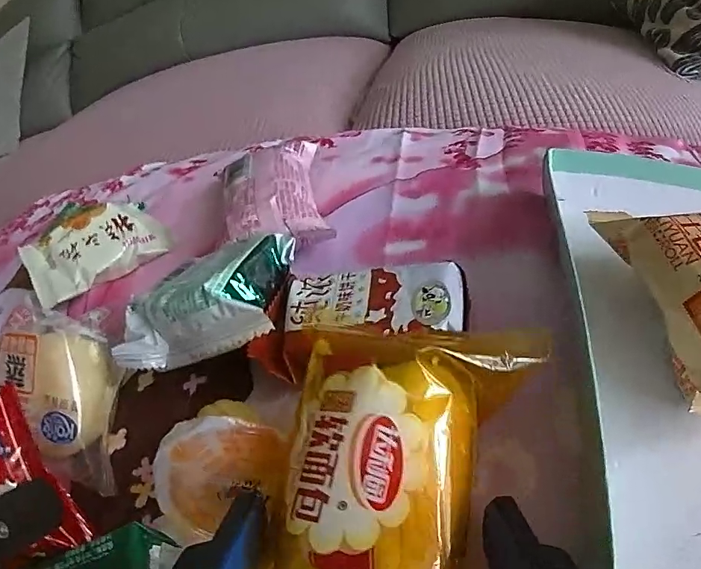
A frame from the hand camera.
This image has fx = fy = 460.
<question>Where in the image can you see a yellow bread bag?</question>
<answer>(378,476)</answer>
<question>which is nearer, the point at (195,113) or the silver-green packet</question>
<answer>silver-green packet</answer>
